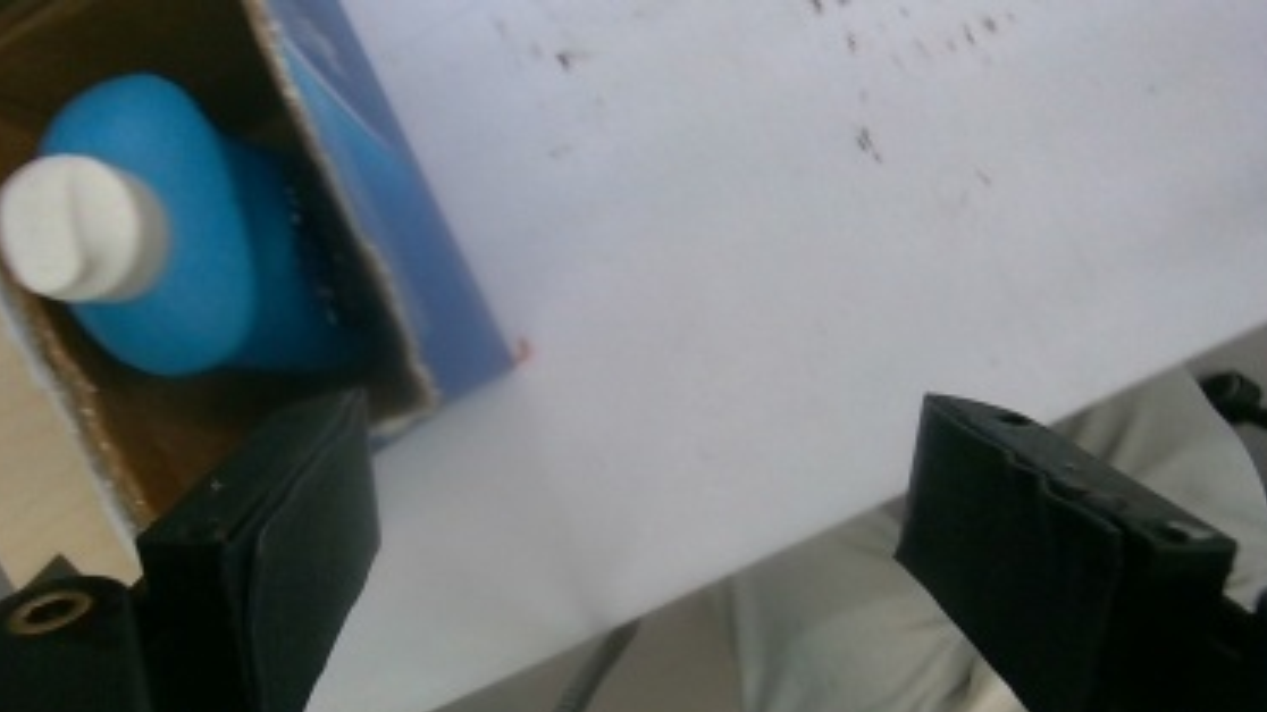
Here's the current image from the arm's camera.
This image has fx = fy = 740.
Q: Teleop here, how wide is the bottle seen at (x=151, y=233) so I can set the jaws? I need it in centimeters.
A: 10 centimeters
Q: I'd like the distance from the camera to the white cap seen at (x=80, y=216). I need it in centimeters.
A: 16 centimeters
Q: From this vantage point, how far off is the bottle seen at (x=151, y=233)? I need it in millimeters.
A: 171 millimeters
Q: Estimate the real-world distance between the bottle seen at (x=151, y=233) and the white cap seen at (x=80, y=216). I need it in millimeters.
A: 15 millimeters
